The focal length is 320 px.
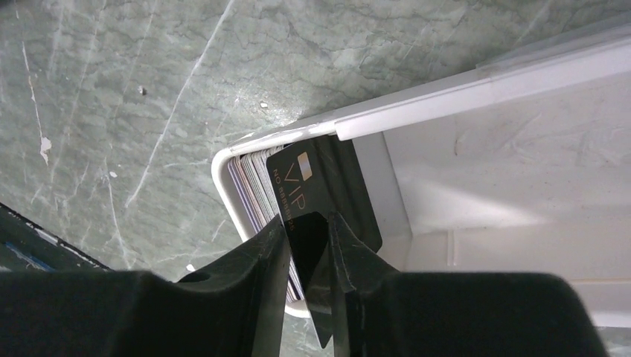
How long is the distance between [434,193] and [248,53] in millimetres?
133

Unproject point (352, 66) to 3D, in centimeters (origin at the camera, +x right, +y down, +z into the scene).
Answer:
(1.6, -5.8, 16.9)

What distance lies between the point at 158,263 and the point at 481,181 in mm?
294

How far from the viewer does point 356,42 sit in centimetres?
16.3

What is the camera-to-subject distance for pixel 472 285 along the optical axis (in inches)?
1.27

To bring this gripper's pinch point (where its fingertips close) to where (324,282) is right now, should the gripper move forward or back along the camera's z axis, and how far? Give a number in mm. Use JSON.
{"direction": "back", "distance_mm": 19}

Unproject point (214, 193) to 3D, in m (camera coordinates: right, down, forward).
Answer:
(-0.081, 0.013, 0.244)

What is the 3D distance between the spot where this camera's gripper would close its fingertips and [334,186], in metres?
0.019

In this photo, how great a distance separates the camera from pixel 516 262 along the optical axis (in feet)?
0.586

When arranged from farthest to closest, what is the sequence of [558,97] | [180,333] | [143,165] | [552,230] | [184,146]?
[143,165], [184,146], [552,230], [558,97], [180,333]

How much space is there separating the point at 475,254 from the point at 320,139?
116 mm

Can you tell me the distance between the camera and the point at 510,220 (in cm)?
17.3

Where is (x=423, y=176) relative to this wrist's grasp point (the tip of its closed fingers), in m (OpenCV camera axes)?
(0.063, -0.019, 0.031)

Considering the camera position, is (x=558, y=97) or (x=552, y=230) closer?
(x=558, y=97)

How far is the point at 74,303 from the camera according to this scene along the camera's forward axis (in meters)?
0.031

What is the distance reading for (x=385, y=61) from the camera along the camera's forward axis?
0.162 metres

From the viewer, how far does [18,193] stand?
1.156 feet

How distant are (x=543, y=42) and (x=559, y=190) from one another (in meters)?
0.071

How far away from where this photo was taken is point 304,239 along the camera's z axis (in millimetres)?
128

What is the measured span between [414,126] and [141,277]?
0.158 metres

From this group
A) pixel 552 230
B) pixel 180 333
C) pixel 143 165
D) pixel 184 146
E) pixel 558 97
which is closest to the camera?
pixel 180 333

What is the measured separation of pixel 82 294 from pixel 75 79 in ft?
0.932

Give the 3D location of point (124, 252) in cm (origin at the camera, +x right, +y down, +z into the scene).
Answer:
(-20.0, 7.7, 32.6)

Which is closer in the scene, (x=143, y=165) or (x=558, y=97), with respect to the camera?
(x=558, y=97)

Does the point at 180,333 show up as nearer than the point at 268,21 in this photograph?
Yes

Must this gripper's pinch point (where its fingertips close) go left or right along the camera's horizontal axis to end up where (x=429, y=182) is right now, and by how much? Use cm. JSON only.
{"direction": "right", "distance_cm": 6.6}

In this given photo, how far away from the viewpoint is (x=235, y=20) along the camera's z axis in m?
0.181
